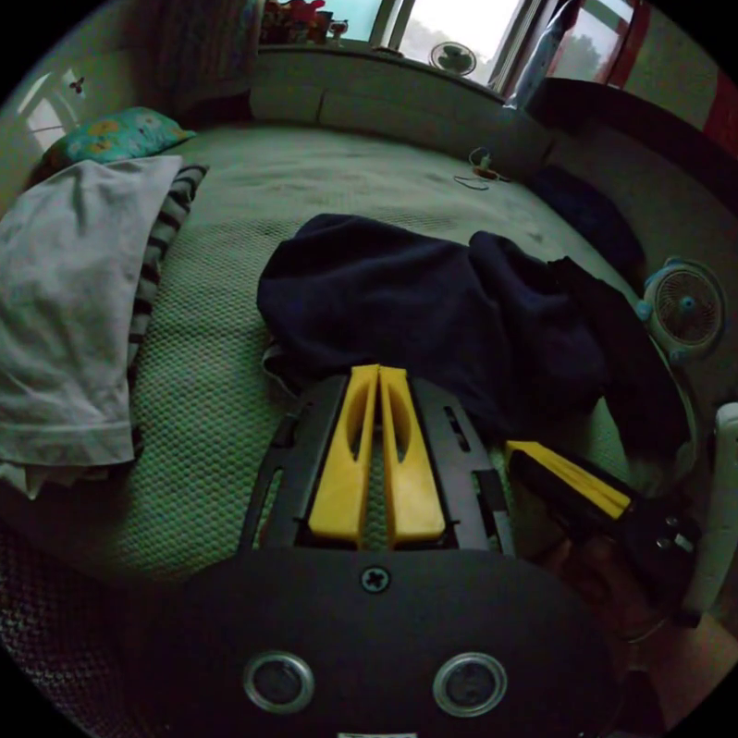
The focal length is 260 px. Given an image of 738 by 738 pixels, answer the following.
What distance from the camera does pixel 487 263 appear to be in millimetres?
442

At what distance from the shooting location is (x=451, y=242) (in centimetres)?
48.6

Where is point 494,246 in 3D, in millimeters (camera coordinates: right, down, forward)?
(254, -255, 466)

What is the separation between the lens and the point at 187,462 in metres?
0.23

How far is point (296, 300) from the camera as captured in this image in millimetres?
306

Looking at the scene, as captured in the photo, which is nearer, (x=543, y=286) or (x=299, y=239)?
(x=299, y=239)

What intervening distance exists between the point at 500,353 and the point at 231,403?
0.37 meters

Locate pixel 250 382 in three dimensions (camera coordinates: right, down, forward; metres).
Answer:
(-0.142, 0.015, 0.292)

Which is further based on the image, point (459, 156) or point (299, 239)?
point (459, 156)

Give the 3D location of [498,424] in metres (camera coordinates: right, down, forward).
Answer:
(0.167, 0.071, 0.304)

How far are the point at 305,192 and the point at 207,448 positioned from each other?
0.61m

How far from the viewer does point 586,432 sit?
327 mm

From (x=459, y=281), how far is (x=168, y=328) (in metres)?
0.47

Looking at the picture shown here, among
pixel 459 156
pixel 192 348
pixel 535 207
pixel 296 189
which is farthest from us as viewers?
pixel 459 156

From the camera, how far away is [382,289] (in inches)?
14.58

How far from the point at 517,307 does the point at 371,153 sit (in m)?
1.15

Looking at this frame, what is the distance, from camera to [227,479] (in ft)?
0.76

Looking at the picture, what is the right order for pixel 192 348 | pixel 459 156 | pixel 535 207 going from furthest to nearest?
pixel 459 156 → pixel 535 207 → pixel 192 348

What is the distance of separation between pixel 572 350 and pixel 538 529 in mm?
273

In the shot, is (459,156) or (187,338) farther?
(459,156)

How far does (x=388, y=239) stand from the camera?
1.410 feet

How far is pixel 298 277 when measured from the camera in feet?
1.09

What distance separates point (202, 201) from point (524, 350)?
0.74 metres
